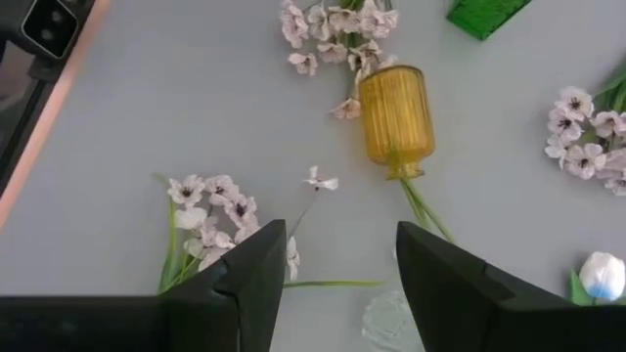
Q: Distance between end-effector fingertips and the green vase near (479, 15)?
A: 32.8 centimeters
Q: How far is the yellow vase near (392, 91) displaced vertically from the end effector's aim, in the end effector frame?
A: up 3.0 centimeters
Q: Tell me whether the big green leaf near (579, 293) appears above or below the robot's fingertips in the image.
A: below
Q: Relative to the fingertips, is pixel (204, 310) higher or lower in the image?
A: lower
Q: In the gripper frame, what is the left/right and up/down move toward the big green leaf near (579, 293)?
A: right 25.3 centimeters / down 16.3 centimeters
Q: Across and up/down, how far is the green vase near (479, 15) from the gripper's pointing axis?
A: right 16.0 centimeters / up 9.9 centimeters
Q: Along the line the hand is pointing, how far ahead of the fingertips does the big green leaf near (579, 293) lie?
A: 15.6 centimeters
